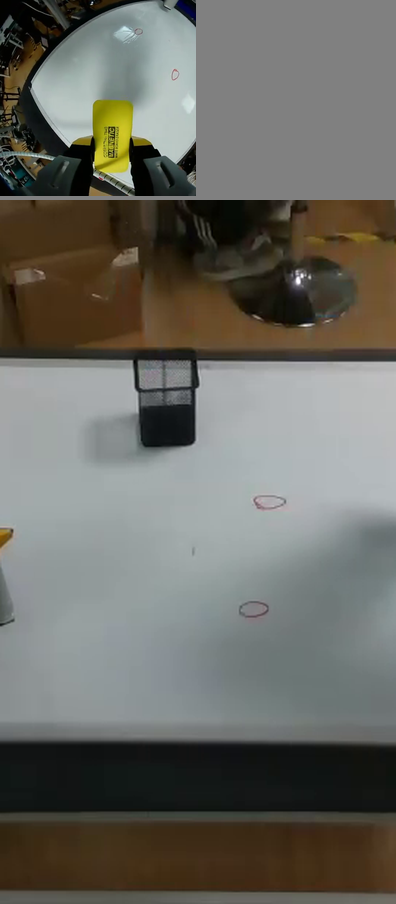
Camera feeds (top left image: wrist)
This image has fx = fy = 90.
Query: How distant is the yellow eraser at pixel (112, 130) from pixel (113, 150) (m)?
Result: roughly 0.025m
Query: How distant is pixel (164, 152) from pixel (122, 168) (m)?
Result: roughly 0.188m
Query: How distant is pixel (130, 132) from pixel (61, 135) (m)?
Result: roughly 0.204m
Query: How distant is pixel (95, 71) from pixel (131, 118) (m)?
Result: roughly 0.144m
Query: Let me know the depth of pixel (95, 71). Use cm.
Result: roughly 19.8cm
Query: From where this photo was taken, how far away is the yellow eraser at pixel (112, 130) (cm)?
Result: roughly 9.0cm
